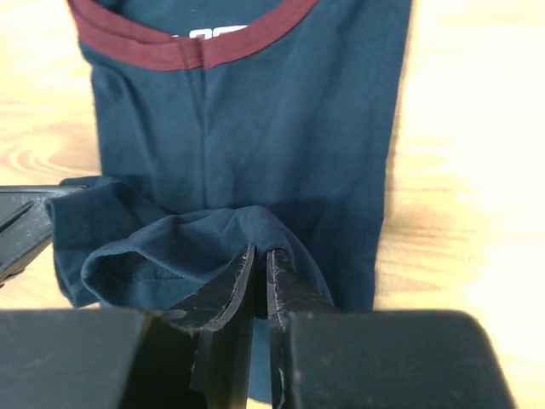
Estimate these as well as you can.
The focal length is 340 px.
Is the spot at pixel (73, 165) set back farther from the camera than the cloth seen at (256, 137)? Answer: yep
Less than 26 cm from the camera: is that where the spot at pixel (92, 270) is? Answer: yep
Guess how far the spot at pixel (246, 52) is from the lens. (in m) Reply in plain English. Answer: From the lens, the spot at pixel (246, 52) is about 0.212 m away.
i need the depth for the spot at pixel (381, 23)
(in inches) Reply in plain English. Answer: The estimated depth of the spot at pixel (381, 23) from the camera is 7.1 in.
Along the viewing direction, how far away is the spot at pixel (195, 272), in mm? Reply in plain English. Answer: The distance from the camera to the spot at pixel (195, 272) is 178 mm.
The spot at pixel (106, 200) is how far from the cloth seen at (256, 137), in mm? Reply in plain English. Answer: Measured point to point, the cloth seen at (256, 137) and the spot at pixel (106, 200) are 105 mm apart.
